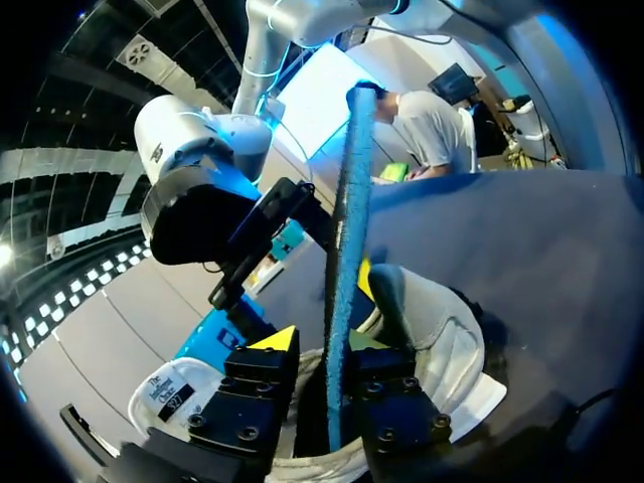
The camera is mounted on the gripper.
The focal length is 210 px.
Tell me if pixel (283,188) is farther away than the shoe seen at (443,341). Yep
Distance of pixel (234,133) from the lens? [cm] About 25.4cm
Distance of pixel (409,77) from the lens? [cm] About 168.2cm
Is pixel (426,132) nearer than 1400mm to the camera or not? Yep
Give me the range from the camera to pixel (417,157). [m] About 1.714m
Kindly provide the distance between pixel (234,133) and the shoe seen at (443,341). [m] About 0.322m
